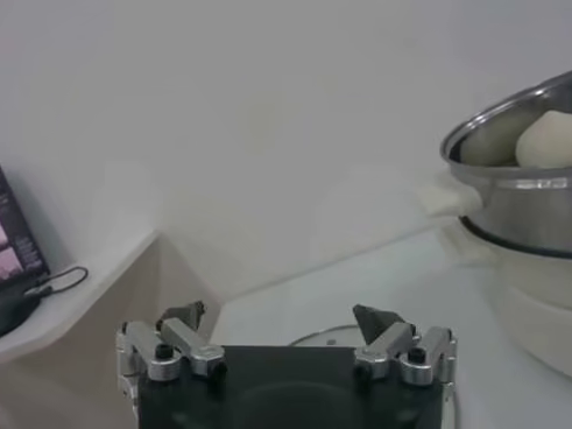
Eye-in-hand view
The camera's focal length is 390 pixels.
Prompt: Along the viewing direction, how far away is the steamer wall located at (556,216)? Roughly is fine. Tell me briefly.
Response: It's roughly 29 cm from the lens.

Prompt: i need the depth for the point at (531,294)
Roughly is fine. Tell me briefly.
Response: Approximately 35 cm.

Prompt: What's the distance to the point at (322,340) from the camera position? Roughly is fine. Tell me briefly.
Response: Somewhere near 56 cm.

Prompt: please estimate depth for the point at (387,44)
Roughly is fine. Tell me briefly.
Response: 65 cm, roughly.

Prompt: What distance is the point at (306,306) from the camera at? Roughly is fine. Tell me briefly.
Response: Close to 67 cm.

